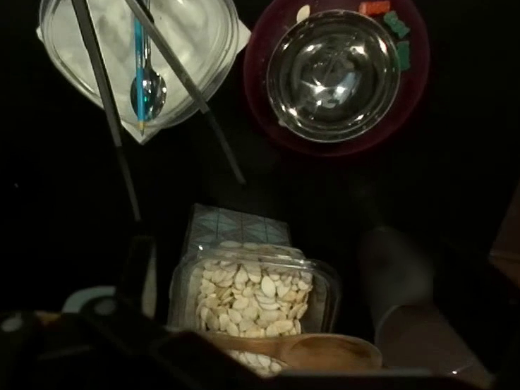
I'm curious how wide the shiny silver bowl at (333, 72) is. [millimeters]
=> Width-wise, the shiny silver bowl at (333, 72) comes in at 121 mm.
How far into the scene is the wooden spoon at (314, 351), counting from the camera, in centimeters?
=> The distance between the lens and the wooden spoon at (314, 351) is 44.0 cm.
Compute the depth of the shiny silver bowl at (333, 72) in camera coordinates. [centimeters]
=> The depth of the shiny silver bowl at (333, 72) is 50.0 cm.
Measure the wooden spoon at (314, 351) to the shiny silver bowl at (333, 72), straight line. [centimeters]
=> A string stretched from the wooden spoon at (314, 351) to the shiny silver bowl at (333, 72) would measure 26.1 cm.
